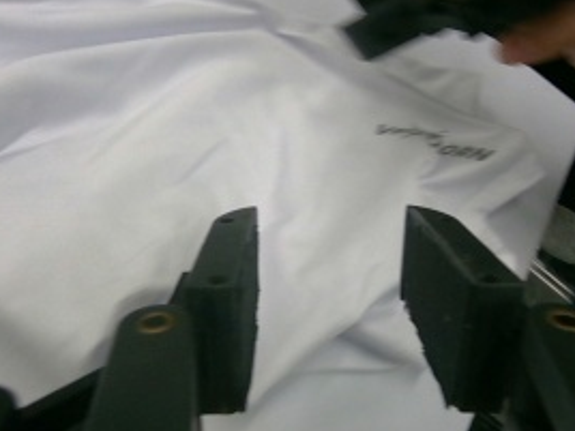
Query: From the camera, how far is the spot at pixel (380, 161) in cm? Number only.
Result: 26.6
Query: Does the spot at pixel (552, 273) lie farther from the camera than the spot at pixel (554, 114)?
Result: Yep
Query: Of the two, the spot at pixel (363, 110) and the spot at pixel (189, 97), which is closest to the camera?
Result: spot at pixel (189, 97)
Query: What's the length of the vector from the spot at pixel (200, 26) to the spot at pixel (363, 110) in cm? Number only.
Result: 10.7
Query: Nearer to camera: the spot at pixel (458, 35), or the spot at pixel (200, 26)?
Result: spot at pixel (200, 26)
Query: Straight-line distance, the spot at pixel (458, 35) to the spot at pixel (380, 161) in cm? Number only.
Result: 15.2
